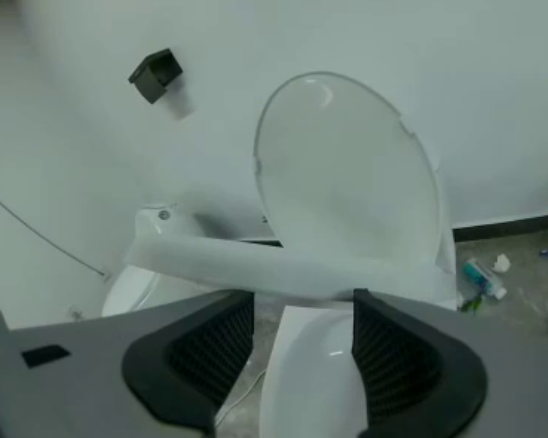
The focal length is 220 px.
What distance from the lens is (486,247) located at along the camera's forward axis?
2.088 feet

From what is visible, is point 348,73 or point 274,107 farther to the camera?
point 348,73

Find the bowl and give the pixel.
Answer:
(309, 422)

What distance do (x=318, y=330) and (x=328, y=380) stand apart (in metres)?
0.14

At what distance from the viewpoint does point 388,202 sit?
1.162ft

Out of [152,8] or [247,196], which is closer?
[152,8]

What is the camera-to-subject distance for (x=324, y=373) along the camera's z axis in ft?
1.57

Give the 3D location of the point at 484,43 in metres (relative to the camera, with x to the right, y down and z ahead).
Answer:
(0.462, -0.373, 0.270)

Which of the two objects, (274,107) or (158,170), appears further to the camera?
(158,170)

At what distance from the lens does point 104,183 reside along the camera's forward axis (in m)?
1.36

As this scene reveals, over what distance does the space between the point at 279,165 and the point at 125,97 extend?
95.4cm

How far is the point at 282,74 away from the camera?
546 mm

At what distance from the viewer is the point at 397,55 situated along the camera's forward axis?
387 millimetres

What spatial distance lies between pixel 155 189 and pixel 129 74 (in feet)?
2.37

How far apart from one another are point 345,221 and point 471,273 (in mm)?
578

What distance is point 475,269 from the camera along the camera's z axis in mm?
581

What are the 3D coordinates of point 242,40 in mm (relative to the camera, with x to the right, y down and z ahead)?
(-102, -492, 509)

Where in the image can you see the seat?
[272, 272]

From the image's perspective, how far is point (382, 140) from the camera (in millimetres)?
294
